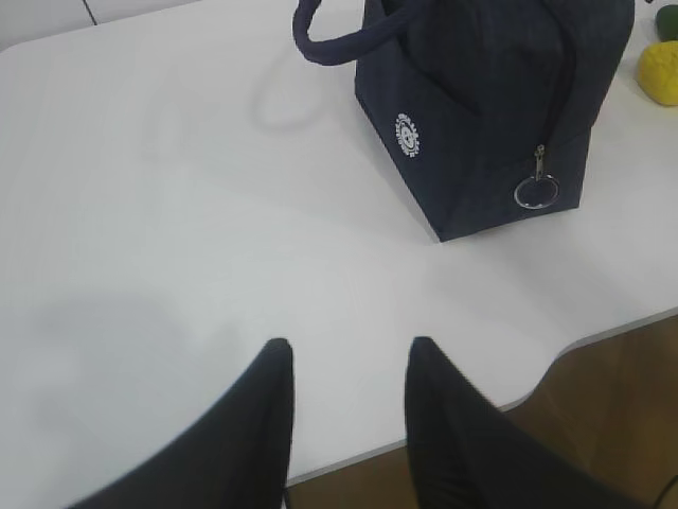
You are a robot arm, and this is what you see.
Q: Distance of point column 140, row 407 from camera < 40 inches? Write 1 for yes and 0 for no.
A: 1
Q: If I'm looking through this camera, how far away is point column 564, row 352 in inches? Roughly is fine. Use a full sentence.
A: Measured from the camera, point column 564, row 352 is 14 inches away.
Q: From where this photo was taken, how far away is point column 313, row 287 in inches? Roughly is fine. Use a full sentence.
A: The depth of point column 313, row 287 is 16 inches.
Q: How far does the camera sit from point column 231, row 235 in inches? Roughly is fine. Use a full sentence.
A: The camera sees point column 231, row 235 at a depth of 18 inches.
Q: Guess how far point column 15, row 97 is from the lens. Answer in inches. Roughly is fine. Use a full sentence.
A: The camera sees point column 15, row 97 at a depth of 23 inches.
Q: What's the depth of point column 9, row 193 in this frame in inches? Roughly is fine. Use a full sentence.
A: Point column 9, row 193 is at a depth of 20 inches.
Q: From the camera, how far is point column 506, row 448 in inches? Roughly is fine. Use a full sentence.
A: Looking through the camera, point column 506, row 448 is about 3 inches away.
